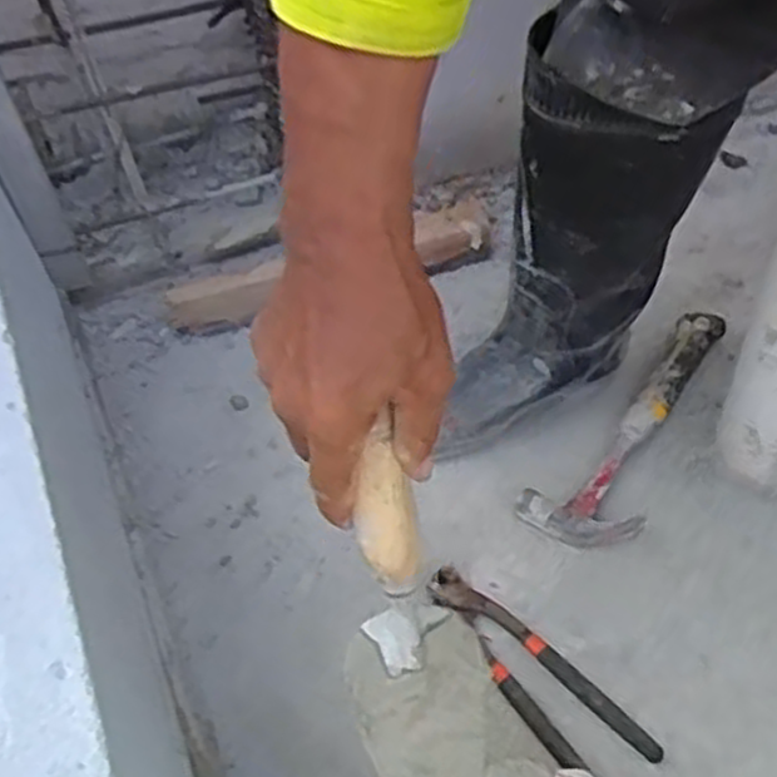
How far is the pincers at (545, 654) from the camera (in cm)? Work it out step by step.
Edges: (433, 575), (664, 750)
Actual span ≈ 22.0 cm
Span in the image = √((664 - 433)² + (750 - 575)²) = 290 px
Focal length ≈ 940 px
Distance from the camera = focal length × actual span / span in the image = 940 × 22.0 / 290 = 71.3 cm
